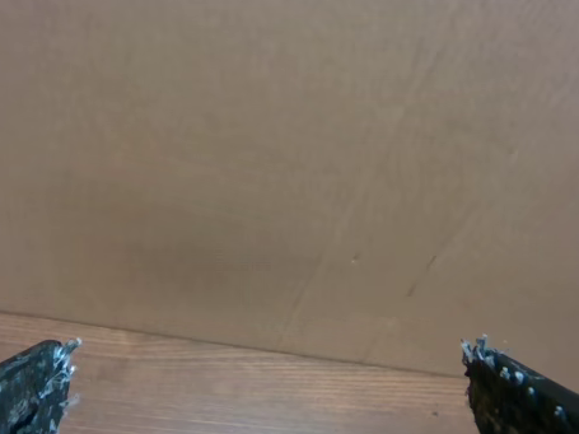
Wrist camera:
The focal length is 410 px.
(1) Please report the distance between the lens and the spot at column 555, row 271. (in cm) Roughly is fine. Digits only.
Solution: 55
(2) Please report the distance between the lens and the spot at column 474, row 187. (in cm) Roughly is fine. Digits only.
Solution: 46
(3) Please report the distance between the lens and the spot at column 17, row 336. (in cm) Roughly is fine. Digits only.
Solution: 57
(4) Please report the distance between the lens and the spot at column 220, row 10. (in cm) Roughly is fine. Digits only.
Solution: 34
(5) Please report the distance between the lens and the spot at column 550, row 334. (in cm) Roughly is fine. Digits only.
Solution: 65
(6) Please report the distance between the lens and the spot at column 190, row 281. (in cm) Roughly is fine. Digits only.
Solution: 56
